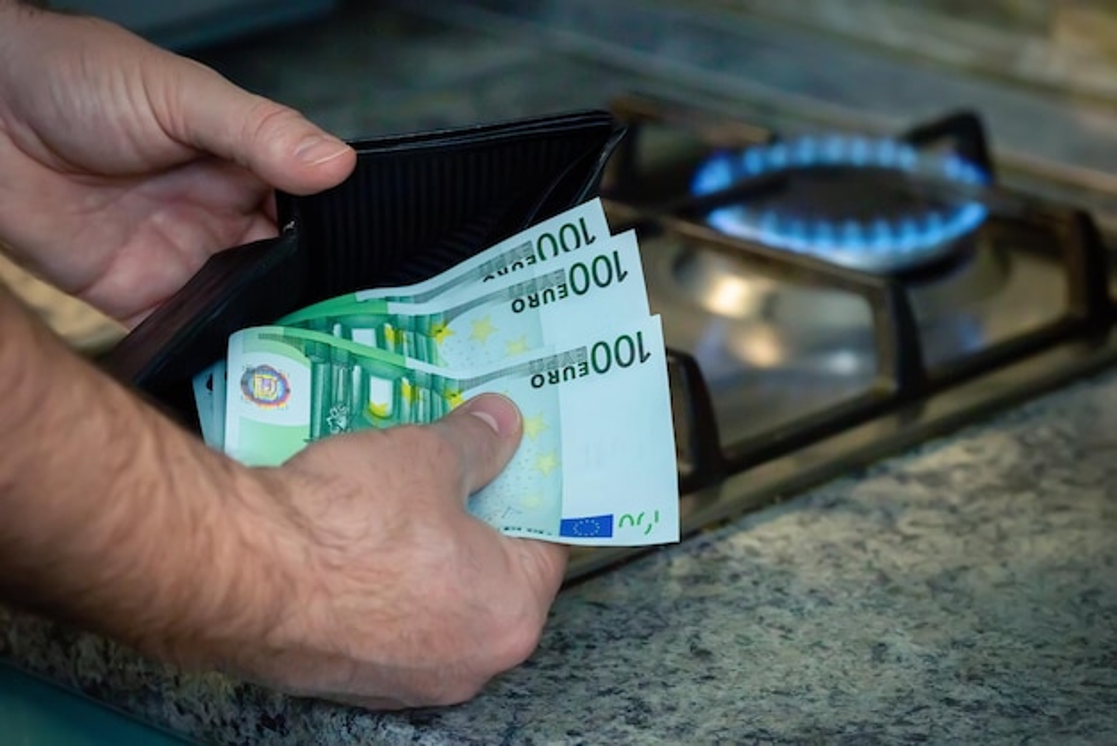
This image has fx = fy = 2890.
Can you tell how far the green banknote at (554, 391) is from the camera? Reply in plain English.
=> 34.9 in or so.
Can you tell how far the burner cap is from the camera? Reply in plain English.
=> 47.3 in or so.
Can you tell how far the black leather wallet is from the camera? Reply in plain English.
=> 35.9 in or so.
Can you tell how far the point at (223, 213) is from the camera? Reply in plain English.
=> 39.8 in or so.
